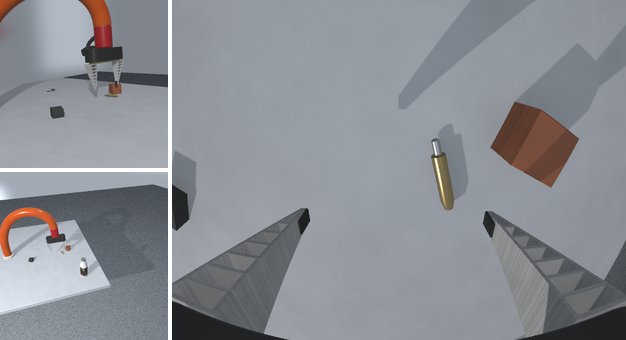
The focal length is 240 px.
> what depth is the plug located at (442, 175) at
Approximately 15.9 centimeters.
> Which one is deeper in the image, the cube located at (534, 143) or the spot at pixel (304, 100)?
That would be the spot at pixel (304, 100).
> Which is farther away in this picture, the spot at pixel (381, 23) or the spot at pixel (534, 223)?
the spot at pixel (534, 223)
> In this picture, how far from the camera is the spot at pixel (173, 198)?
Approximately 16.1 centimeters.
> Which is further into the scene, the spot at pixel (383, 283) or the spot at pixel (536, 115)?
The farther one is the spot at pixel (383, 283).
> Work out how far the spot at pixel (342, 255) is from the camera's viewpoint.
It's 19.8 centimeters away.
